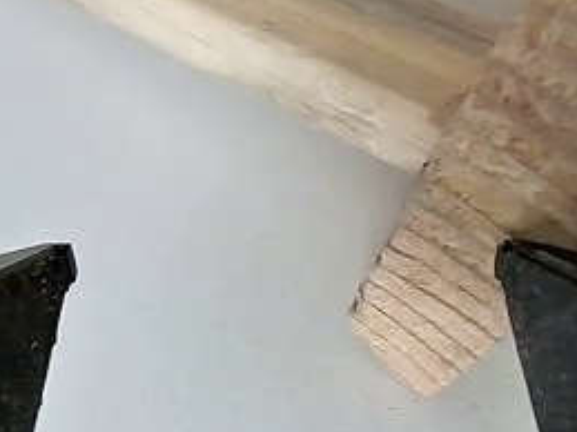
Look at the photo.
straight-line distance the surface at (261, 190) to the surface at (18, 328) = 8.8 centimeters
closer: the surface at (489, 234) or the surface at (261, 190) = the surface at (489, 234)
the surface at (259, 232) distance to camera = 15.9 centimeters
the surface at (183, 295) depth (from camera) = 14.9 centimeters
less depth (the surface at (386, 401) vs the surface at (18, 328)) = the surface at (18, 328)
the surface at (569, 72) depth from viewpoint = 8.5 centimeters
